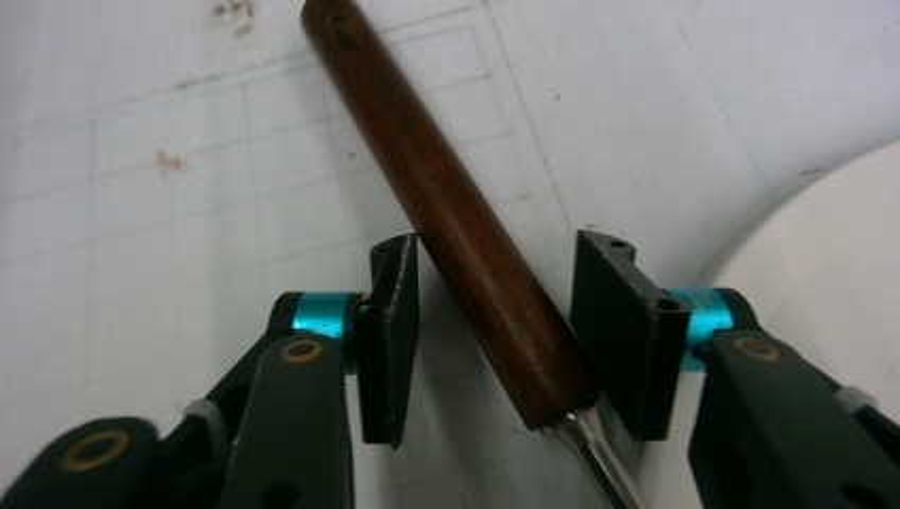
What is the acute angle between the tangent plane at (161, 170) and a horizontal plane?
0°
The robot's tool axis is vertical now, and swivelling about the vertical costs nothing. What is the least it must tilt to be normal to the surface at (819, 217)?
1°
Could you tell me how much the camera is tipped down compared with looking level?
71°
